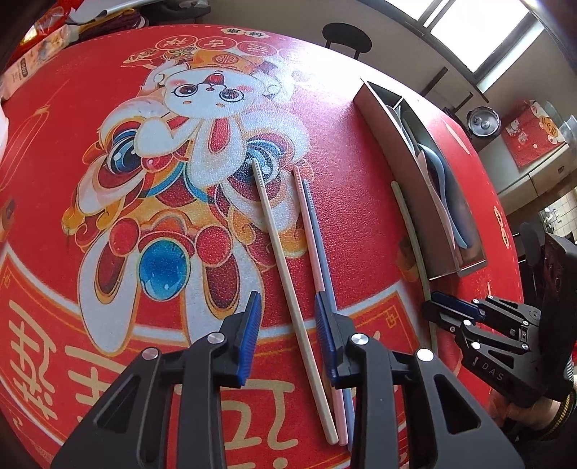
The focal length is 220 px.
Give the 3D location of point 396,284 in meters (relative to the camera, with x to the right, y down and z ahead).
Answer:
(0.096, 0.039, 0.176)

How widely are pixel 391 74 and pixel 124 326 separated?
5.068 feet

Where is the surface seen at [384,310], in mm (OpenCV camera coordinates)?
(80, 57, 163)

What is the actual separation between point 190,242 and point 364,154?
7.94 inches

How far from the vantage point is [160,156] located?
5.93 inches

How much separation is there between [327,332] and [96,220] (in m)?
0.166

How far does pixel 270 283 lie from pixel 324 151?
14.1 centimetres

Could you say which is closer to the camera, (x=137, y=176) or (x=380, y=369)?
(x=380, y=369)

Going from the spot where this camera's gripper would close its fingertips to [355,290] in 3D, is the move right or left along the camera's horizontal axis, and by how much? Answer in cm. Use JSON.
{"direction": "right", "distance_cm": 5.3}

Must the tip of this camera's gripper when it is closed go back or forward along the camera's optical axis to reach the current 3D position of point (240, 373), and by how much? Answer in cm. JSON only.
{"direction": "back", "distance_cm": 6.7}

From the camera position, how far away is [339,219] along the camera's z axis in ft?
0.591

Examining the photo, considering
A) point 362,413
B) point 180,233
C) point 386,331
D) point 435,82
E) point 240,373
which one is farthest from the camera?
point 435,82

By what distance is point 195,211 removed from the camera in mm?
145

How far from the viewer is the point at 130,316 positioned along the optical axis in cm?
10.6

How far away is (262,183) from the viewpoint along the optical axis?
16.3 centimetres

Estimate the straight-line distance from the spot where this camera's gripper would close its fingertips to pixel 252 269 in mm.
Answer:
30

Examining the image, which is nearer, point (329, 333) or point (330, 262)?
point (329, 333)

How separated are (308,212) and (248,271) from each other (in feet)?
0.210

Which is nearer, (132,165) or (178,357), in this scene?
(178,357)

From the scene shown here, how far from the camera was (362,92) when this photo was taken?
252 millimetres

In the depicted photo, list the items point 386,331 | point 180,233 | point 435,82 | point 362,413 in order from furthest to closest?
1. point 435,82
2. point 386,331
3. point 180,233
4. point 362,413

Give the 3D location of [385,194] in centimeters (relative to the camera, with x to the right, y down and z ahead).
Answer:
(10.3, -4.7, 21.3)

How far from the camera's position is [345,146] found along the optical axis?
22.1 centimetres

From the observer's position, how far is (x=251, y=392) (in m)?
0.113

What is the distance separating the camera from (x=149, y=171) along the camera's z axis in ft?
0.469

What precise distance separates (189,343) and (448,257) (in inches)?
8.59

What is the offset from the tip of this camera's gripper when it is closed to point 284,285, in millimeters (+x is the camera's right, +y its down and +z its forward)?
(-1, -5, 12)
